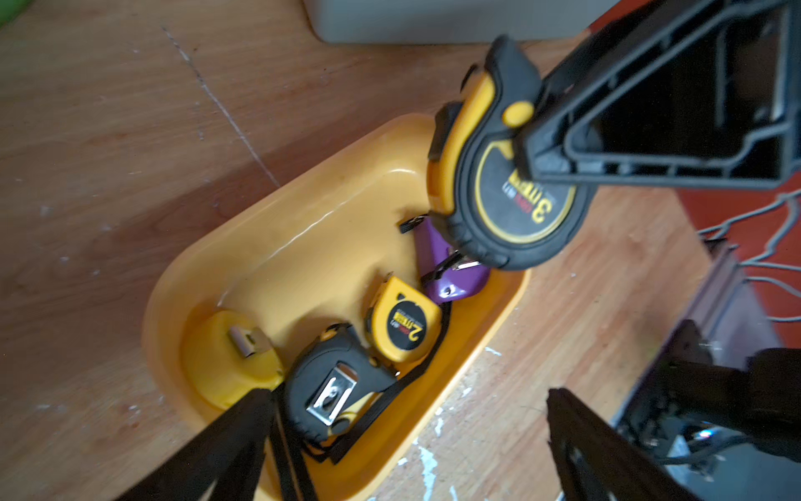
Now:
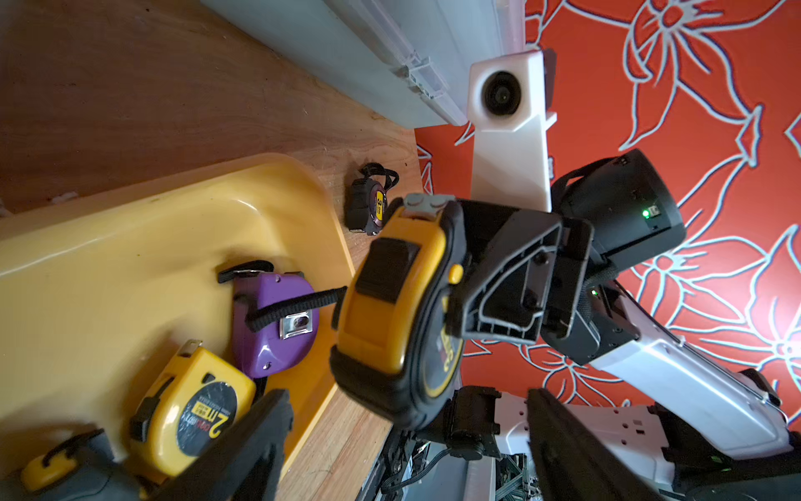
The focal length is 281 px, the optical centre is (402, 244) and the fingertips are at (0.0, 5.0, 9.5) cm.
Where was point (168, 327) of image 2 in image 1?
[376, 266]
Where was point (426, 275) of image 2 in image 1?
[469, 123]
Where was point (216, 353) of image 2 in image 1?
[405, 281]
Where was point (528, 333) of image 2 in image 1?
[739, 167]
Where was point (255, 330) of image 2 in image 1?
[434, 264]
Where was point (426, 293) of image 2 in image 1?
[468, 139]
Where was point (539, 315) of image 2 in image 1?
[772, 134]
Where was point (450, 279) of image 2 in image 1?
[506, 121]
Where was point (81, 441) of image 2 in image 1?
[341, 325]
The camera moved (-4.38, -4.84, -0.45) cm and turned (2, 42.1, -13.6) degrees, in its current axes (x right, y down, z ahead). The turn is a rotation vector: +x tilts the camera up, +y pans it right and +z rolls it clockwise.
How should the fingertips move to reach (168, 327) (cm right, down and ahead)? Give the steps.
Same point in image 1: (376, 266)
Lens distortion: small
With the camera's turn undone = (376, 266) rotated by (-2, -42.1, 13.6) degrees = (89, 246)
Parallax in y = 246 - 327 = -81 px
Pixels from centre = 246 - 244 = 2 px
Depth = (focal length * move down - pixels from centre * move ahead) / parallax = (281 * (-4.84) - 2 * (-0.45)) / (-81) = (-1360.04 - (-0.9)) / (-81) = -1359.14 / (-81) = 16.8 cm
Right of the camera: about -14.1 cm
Down from the camera: about 4.7 cm
From the fingertips = (right, down, depth) - fingertips = (-14.1, 4.7, 16.8) - (0.0, 5.0, 9.5) = (-14.1, -0.3, 7.3) cm
If I closed now, would that point be between the fingertips? no
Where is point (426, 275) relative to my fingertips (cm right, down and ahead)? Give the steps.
Same point in image 1: (469, 123)
Lens distortion: small
With the camera's turn undone = (469, 123) rotated by (-2, -42.1, 13.6) degrees = (281, 121)
Parallax in y = 121 - 275 = -154 px
Pixels from centre = 121 - 244 = -123 px
Depth = (focal length * move down - pixels from centre * move ahead) / parallax = (281 * (-4.84) - (-123) * (-0.45)) / (-154) = (-1360.04 - 55.35) / (-154) = -1415.39 / (-154) = 9.2 cm
Right of the camera = (x - centre x) * depth / focal length = (426 - 402) * 9.2 / 281 = 0.8 cm
Down from the camera = (y - centre y) * depth / focal length = (275 - 244) * 9.2 / 281 = 1.0 cm
From the fingertips = (right, down, depth) - fingertips = (0.8, 1.0, 9.2) - (0.0, 5.0, 9.5) = (0.8, -4.0, -0.3) cm
If I closed now, would that point be between the fingertips? no
